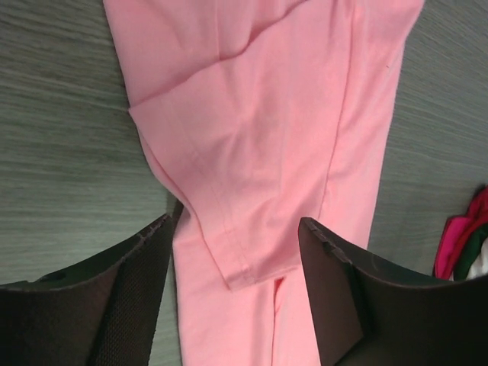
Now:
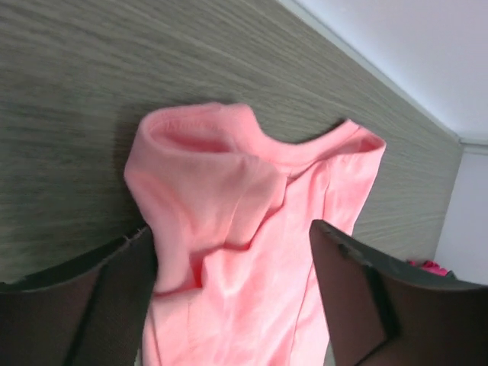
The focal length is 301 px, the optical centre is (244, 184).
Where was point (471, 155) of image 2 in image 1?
out of view
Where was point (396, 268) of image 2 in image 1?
on the gripper
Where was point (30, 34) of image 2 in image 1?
out of view
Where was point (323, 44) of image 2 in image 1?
out of view
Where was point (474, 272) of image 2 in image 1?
out of view
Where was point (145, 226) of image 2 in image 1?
on the gripper
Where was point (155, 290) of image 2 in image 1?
moved
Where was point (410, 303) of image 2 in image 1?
on the gripper
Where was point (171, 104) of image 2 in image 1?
out of view
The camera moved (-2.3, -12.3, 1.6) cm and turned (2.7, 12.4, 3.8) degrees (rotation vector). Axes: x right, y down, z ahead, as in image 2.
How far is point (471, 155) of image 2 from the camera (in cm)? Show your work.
Same point in image 1: out of view, so can't triangulate
Depth ≈ 64.6 cm
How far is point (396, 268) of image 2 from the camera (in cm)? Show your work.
Same point in image 1: it moves with the camera, so can't triangulate
Depth ≈ 8.0 cm
